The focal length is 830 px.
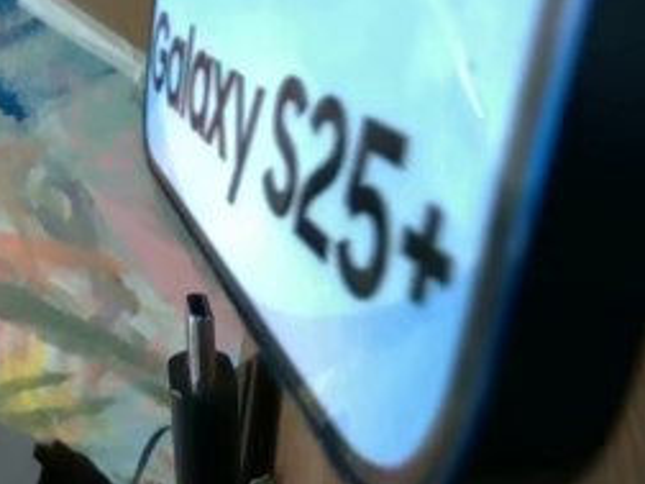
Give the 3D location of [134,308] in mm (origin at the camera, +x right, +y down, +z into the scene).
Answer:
(-260, 91, 1115)

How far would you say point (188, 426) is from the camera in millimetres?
83

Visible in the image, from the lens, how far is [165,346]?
3.805ft

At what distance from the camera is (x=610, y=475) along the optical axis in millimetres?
359

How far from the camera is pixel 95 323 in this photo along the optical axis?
3.739ft

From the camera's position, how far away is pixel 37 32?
33.70 inches

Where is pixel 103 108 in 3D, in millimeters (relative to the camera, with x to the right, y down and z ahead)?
(-249, -151, 916)

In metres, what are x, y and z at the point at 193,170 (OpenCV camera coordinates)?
(-0.012, -0.006, 0.073)

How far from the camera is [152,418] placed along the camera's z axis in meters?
1.26

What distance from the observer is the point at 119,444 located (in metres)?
1.32

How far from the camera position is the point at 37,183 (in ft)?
3.24

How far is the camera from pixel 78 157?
959 millimetres
